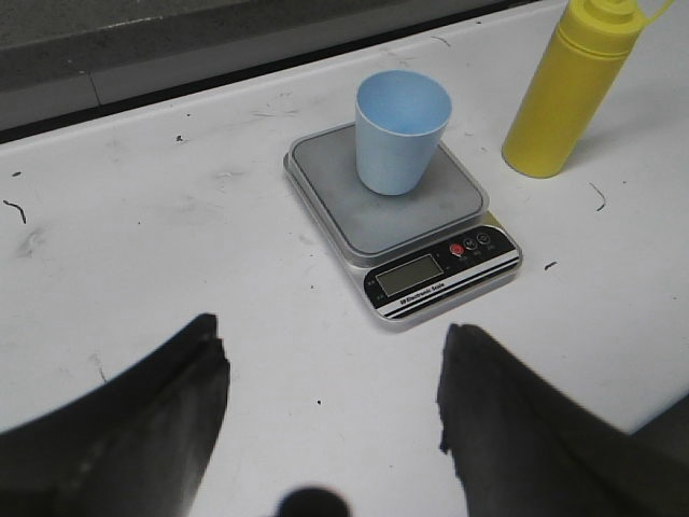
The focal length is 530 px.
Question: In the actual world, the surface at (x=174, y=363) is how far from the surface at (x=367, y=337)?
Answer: 13 in.

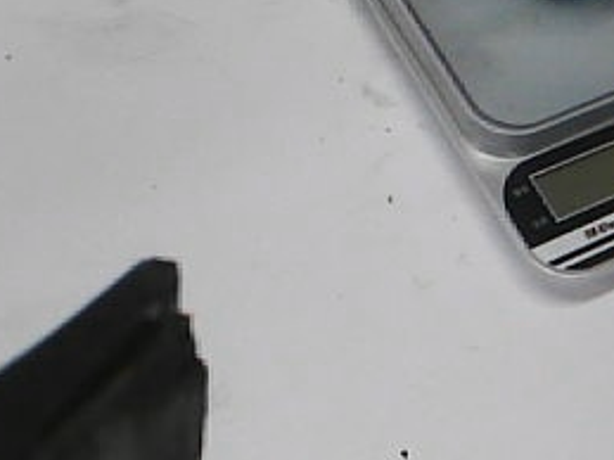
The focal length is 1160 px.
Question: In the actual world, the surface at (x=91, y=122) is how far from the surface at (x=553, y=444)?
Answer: 8 in.

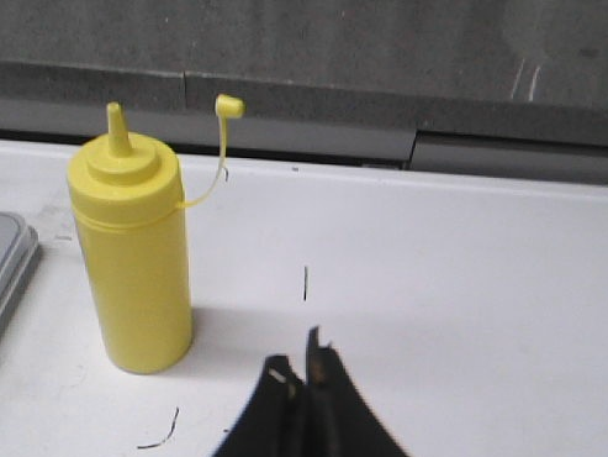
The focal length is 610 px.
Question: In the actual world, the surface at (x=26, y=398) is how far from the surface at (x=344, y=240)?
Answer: 11 in.

